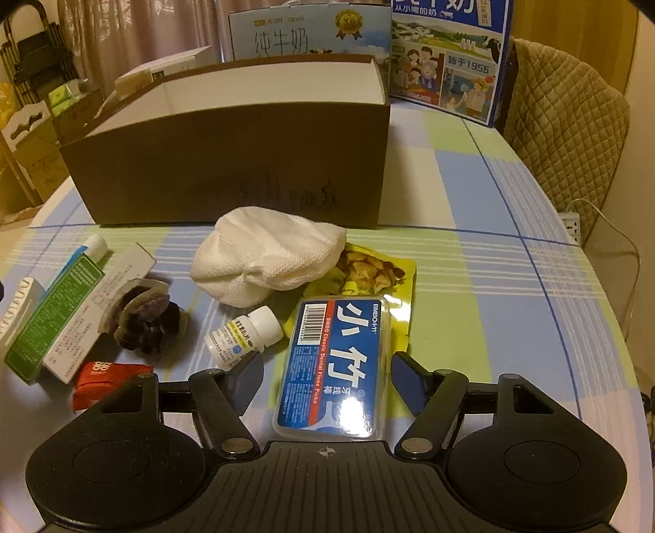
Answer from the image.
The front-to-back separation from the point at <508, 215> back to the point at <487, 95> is 117 millimeters.
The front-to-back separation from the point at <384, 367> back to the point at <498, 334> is 50 millimeters.
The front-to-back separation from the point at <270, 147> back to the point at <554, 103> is 226 millimeters.
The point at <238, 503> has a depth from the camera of 40 millimeters.
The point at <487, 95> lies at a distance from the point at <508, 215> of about 294 millimeters.
